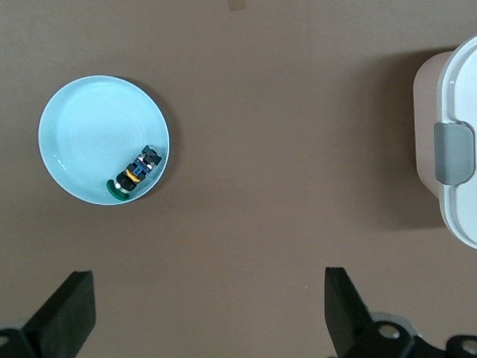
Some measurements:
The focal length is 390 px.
how much the gripper must go left-right, up-down and front-back for touching the plate at <98, 123>? I need it in mm.
186 left; 35 up; 391 forward

